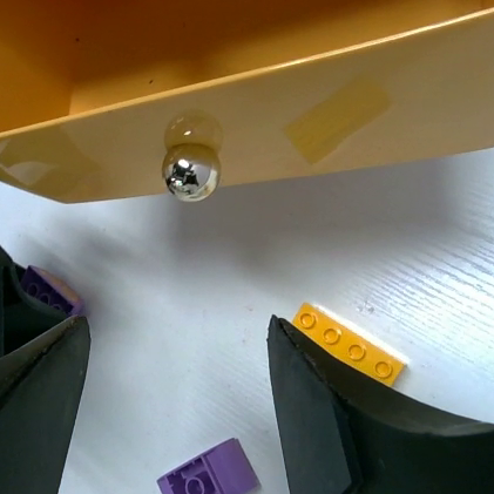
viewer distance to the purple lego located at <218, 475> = 27.5cm
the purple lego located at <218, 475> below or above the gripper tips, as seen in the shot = below
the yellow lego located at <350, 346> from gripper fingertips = 13.5cm
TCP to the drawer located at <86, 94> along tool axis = 16.4cm
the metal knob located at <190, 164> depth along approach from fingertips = 5.8cm
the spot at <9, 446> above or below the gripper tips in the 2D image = below
